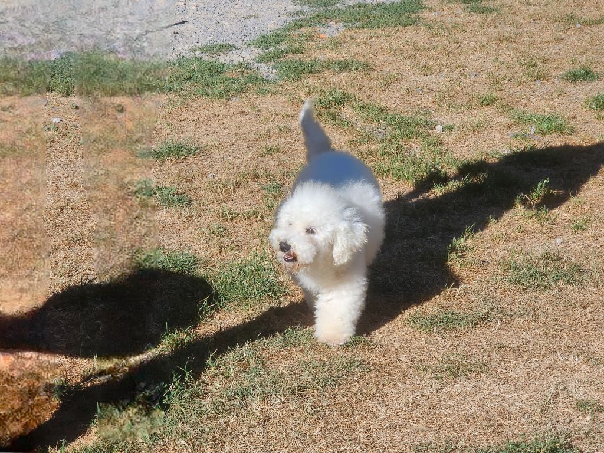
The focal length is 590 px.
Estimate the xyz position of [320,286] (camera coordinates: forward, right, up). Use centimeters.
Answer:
(369, 12, -38)

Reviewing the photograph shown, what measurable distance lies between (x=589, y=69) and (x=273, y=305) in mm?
6461

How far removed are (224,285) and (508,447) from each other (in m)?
2.02

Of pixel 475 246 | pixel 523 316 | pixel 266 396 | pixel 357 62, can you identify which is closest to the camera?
pixel 266 396

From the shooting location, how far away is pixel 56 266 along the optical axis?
4.21 metres

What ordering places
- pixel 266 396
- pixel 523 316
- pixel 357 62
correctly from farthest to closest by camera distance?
1. pixel 357 62
2. pixel 523 316
3. pixel 266 396

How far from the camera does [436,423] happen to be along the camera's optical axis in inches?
118

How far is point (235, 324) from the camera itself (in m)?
3.71

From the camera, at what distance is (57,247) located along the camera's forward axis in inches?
176

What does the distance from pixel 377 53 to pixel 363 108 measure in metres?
2.48

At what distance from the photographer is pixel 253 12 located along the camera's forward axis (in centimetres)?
1158

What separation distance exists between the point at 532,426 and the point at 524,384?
342mm

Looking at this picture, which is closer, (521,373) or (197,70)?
(521,373)

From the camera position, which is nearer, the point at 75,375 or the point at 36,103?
the point at 75,375

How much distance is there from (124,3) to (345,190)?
4129mm

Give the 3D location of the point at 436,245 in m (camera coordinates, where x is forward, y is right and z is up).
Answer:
(4.70, 1.07, -0.15)

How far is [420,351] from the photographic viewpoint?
11.6 ft

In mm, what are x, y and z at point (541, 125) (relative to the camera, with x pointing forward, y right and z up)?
(6566, 2642, 1111)

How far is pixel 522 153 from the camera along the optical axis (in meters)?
6.04

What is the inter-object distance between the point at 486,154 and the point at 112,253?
379 centimetres

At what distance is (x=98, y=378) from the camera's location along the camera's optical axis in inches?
125

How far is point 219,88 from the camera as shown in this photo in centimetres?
770

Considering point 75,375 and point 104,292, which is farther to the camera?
point 104,292
